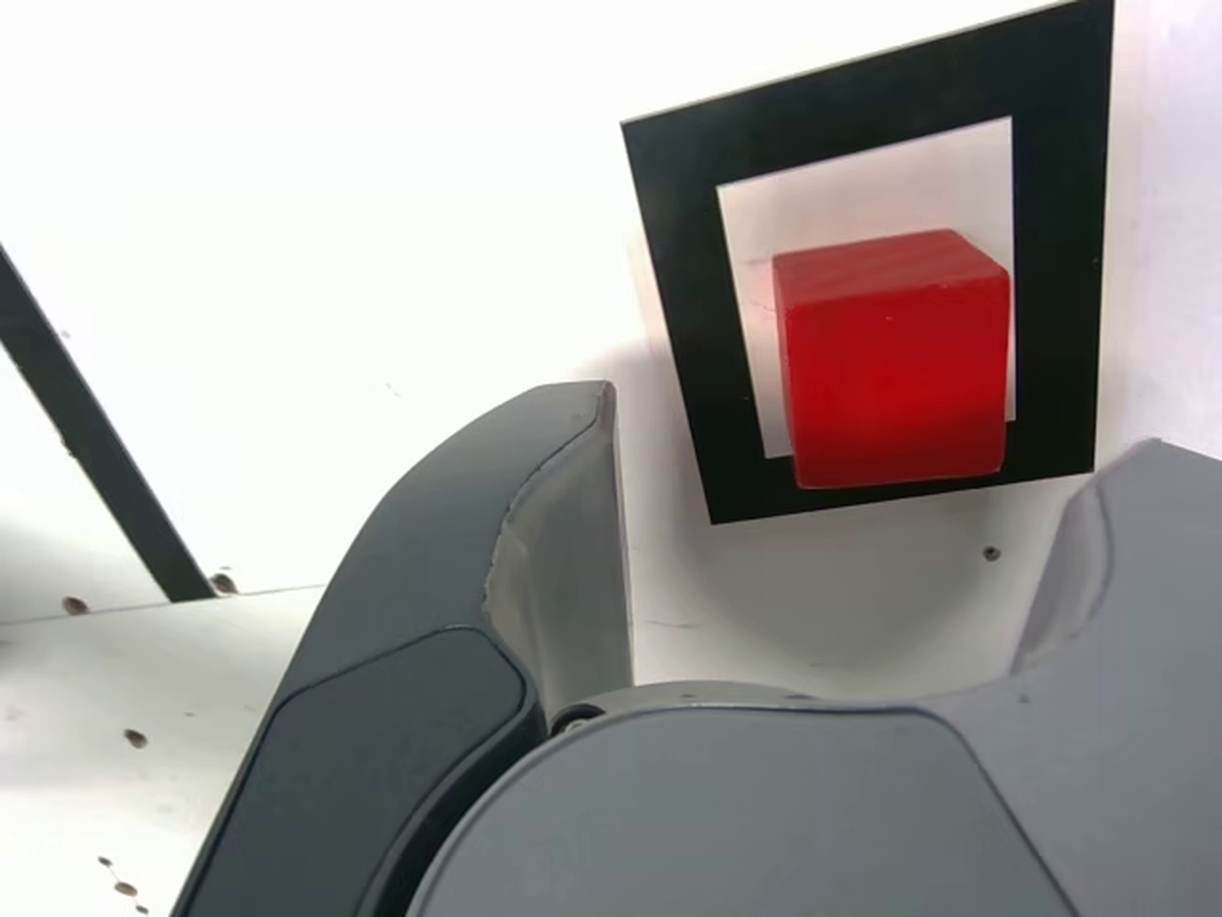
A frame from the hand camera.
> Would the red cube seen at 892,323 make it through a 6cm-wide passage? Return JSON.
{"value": true}
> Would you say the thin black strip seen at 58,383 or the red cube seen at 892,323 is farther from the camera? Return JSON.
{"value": "thin black strip"}
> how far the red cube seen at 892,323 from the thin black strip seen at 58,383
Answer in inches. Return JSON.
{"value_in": 9.1}
